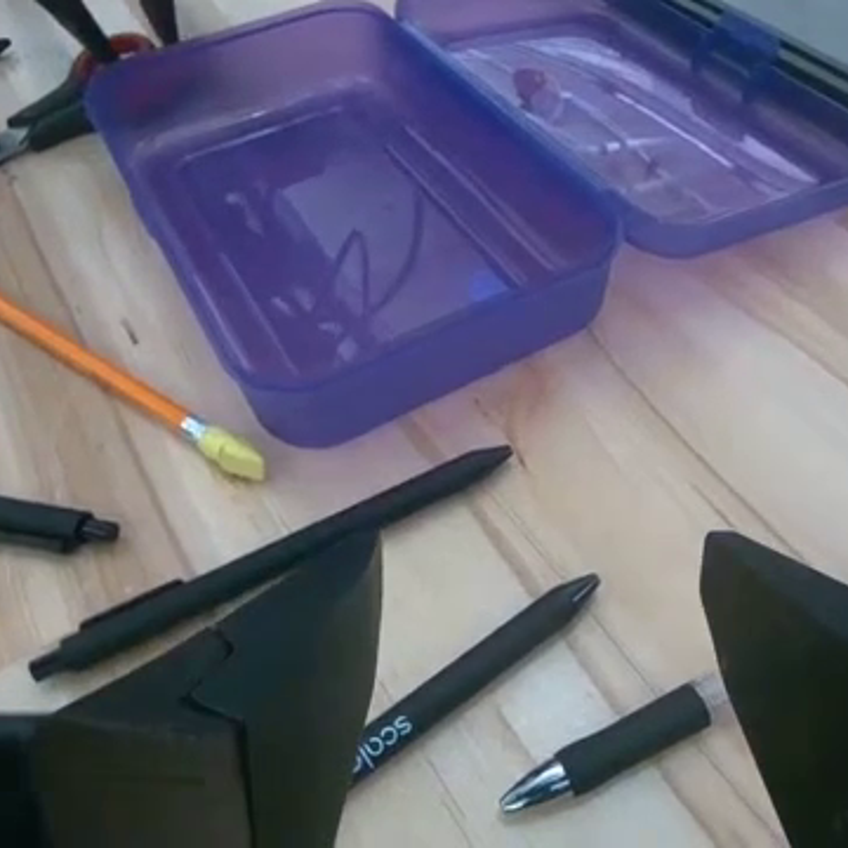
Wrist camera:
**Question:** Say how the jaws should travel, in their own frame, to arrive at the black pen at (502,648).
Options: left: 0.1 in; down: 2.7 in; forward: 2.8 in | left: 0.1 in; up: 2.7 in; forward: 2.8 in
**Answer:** left: 0.1 in; down: 2.7 in; forward: 2.8 in

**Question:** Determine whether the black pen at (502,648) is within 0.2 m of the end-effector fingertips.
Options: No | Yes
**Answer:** Yes

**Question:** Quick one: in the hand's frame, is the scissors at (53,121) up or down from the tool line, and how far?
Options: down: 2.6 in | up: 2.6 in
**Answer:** up: 2.6 in

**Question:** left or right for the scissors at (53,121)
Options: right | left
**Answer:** left

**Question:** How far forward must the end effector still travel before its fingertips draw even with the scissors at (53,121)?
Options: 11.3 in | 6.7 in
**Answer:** 11.3 in

